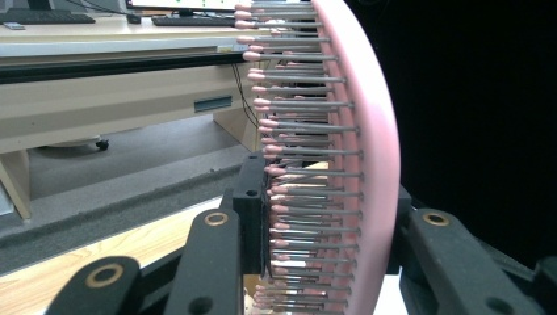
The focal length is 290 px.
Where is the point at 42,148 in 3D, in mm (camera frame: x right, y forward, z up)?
(-1397, 1669, 52)

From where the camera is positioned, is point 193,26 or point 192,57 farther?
point 193,26

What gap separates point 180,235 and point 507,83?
0.88 meters

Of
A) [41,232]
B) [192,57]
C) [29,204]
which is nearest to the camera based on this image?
[192,57]

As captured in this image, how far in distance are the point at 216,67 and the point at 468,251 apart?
4.818ft

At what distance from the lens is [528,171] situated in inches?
29.72

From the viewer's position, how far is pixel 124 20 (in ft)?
4.39

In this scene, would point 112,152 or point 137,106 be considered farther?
point 112,152

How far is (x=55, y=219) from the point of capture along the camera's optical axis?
48.91 inches

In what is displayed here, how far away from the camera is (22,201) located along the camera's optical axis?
3.955ft

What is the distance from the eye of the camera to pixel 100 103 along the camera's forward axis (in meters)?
1.20

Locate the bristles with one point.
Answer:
(309, 197)

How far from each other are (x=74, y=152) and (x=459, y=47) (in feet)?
6.37

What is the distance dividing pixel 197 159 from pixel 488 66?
1.44 meters

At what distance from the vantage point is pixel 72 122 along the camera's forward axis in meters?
1.17

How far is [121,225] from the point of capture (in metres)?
1.26

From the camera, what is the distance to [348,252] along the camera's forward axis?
0.08m

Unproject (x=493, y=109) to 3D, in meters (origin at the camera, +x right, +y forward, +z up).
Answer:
(0.596, 0.787, 0.134)
